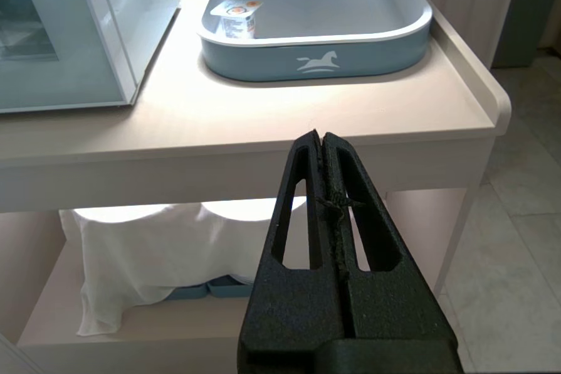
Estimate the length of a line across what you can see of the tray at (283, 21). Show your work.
True span ≈ 32.5 cm
Endpoints: (199, 27), (432, 13)
Apparent span = sqrt((432 - 199)^2 + (27 - 13)^2) = 233 px
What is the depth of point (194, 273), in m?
0.790
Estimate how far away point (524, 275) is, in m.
1.303
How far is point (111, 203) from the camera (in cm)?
52.7
